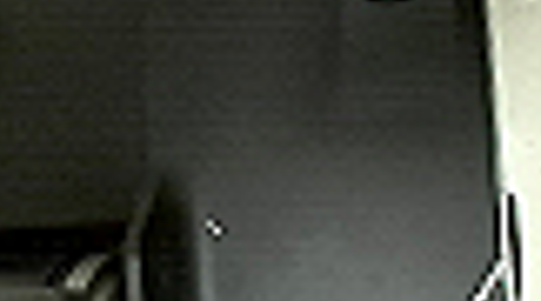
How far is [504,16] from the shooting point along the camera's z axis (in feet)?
2.083

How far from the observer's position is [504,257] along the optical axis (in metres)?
0.375

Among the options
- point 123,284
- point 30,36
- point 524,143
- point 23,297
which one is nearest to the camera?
point 23,297

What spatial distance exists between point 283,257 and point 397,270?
7.0 cm

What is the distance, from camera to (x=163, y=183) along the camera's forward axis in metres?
0.405

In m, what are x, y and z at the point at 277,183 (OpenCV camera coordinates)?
(0.004, 0.022, 0.397)

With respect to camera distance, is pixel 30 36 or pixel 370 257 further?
pixel 30 36

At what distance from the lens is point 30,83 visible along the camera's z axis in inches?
19.22

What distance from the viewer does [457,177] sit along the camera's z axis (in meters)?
0.383

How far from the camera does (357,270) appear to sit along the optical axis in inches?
15.27

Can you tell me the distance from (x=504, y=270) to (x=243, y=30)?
0.220 meters

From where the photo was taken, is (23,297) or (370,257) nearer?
(23,297)

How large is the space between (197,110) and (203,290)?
121 mm

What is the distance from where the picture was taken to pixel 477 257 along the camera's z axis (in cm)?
37.9

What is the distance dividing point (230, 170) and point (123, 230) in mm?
103

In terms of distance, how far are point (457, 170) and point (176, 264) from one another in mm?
187

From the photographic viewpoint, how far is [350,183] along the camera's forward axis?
1.286ft

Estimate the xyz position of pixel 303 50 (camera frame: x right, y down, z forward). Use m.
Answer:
(0.021, -0.065, 0.399)

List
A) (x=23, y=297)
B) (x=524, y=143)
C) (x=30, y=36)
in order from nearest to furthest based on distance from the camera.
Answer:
(x=23, y=297) < (x=30, y=36) < (x=524, y=143)

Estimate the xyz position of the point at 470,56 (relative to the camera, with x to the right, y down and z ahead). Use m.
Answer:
(0.120, -0.057, 0.383)

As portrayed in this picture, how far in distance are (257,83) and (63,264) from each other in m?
0.171

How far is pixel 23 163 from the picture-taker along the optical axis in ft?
1.572

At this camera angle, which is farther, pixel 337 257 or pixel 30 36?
pixel 30 36
